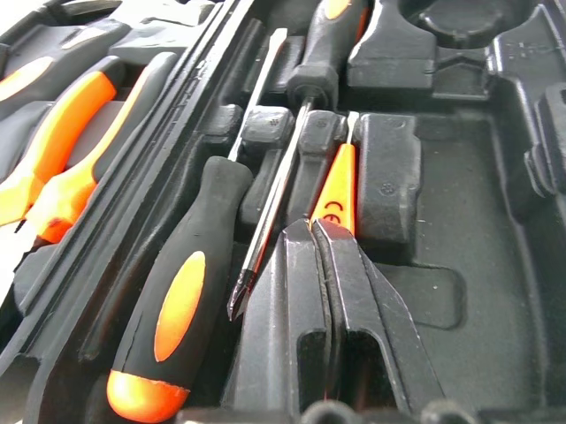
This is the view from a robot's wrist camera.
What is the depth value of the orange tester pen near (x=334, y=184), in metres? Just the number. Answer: 0.118
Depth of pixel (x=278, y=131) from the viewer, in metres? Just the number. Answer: 0.134
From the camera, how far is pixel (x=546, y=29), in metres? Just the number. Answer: 0.139
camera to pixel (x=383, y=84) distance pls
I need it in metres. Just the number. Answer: 0.145
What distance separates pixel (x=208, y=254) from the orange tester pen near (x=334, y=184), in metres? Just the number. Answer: 0.047
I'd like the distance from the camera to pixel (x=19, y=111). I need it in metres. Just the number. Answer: 0.162
